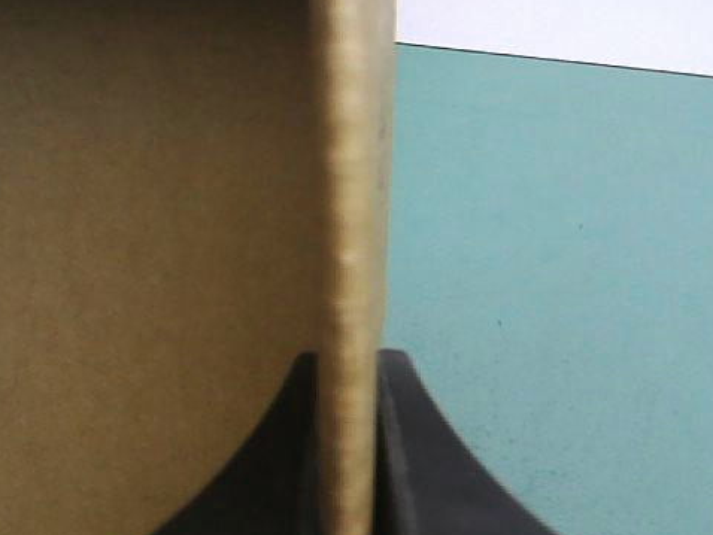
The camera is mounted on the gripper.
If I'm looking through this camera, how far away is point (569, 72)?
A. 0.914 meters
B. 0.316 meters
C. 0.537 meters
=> C. 0.537 meters
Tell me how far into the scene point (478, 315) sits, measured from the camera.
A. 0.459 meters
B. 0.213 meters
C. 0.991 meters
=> A. 0.459 meters
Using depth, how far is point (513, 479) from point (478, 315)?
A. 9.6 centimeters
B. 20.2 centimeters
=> A. 9.6 centimeters
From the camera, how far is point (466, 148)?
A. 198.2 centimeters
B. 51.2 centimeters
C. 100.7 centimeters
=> B. 51.2 centimeters
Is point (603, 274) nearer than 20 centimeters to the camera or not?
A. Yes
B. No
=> B. No
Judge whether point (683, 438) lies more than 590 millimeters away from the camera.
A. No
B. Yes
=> A. No
